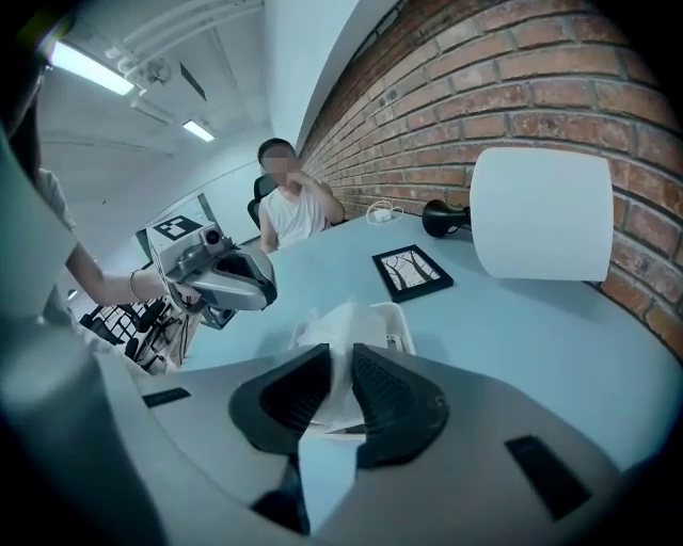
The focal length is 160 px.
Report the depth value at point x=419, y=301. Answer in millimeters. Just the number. 248
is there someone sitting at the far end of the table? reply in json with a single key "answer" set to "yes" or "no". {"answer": "yes"}
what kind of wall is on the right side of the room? a brick wall
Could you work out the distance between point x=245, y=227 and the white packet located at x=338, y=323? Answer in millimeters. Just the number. 4870
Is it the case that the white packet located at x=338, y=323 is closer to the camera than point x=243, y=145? yep
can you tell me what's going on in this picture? a gripper is holding something white and thin over a white container on a light blue table, with a lamp and a black-framed picture nearby, another gripper held on the left, and a person in a white sleeveless top sitting in the back.
